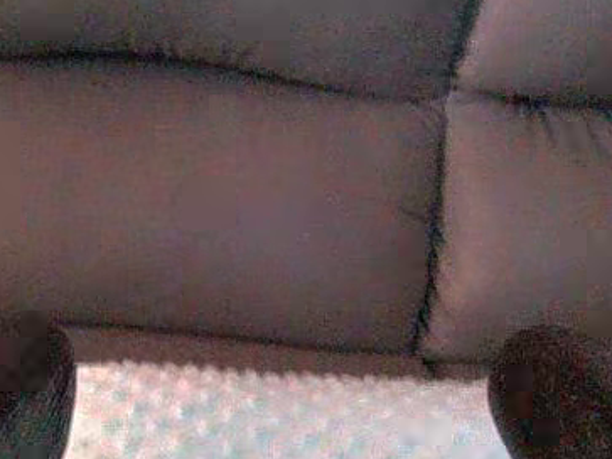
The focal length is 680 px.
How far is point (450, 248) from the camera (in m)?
0.69
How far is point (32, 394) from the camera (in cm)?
8.0
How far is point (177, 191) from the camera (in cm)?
63.4
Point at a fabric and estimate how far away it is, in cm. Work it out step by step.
Location: (140, 196)
Endpoints: (152, 328), (176, 69)
Apparent size = sqrt((176 - 152)**2 + (328 - 69)**2) = 260 px
Physical size ~ 24.7 cm
Depth = focal length * physical size / apparent size = 680 * 24.7 / 260 = 64.6 cm
